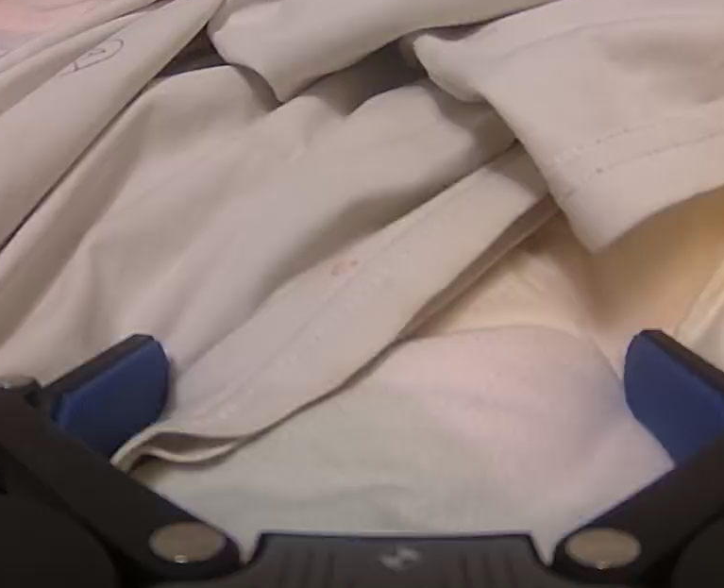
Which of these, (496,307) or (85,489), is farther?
(496,307)

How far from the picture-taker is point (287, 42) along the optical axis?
7.23 inches

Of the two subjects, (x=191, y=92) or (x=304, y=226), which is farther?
(x=191, y=92)

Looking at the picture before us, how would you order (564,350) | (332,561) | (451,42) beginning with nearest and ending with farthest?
(332,561), (564,350), (451,42)

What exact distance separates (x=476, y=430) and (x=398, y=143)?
7.4 cm

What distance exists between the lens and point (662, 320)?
0.149 metres

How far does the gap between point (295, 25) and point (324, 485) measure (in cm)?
12.5

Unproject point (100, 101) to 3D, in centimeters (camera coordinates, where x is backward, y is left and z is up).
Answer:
(-16.6, 6.7, 4.7)

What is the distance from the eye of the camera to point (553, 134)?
131 millimetres

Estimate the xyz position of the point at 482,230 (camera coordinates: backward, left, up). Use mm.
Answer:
(-146, -25, 13)

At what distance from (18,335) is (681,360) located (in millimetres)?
127

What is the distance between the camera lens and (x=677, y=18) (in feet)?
0.463

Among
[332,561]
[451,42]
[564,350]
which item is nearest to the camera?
[332,561]

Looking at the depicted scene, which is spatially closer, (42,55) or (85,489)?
(85,489)

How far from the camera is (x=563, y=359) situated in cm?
13.4

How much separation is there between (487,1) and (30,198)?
12.5cm

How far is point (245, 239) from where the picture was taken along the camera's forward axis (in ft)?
0.521

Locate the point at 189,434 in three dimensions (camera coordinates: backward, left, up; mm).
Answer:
(-124, 31, -26)

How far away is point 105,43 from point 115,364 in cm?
10.6

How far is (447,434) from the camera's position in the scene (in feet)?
0.409

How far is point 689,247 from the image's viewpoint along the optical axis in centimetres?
15.0

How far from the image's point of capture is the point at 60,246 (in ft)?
0.513

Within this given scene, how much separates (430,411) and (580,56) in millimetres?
80
